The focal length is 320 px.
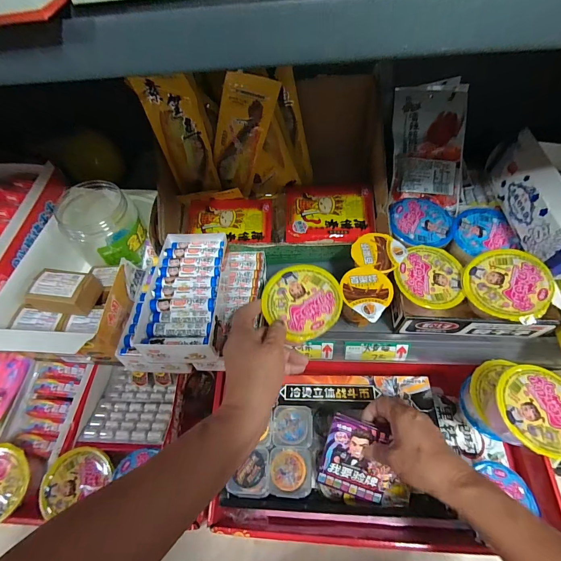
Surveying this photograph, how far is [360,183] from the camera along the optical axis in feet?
1.847

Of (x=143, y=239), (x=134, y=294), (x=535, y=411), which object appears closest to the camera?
(x=535, y=411)

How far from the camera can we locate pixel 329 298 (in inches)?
14.66

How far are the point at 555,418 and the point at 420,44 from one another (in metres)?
0.394

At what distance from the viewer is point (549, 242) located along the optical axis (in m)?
0.385

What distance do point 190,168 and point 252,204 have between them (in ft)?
0.377

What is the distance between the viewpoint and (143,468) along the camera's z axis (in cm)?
24.1

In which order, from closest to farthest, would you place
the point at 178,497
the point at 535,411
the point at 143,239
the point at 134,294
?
the point at 178,497 < the point at 535,411 < the point at 134,294 < the point at 143,239

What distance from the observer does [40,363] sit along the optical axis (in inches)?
20.98

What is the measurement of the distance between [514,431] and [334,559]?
327 mm

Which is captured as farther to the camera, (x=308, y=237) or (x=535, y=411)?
(x=308, y=237)

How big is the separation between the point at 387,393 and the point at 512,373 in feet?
0.533

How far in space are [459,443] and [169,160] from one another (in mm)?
622

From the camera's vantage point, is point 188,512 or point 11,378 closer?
point 188,512

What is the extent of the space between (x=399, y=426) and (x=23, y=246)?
0.514 meters

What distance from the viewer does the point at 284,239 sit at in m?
0.504

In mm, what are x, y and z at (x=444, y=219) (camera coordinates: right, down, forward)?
(244, -91, 472)

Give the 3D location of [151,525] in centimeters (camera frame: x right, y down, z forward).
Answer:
(-9.3, 17.7, 22.9)

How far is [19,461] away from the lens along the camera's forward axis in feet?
1.439

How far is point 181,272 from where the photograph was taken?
1.305 ft

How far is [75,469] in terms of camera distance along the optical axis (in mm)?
440

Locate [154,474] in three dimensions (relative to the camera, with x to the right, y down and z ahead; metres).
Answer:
(-0.095, 0.147, 0.240)
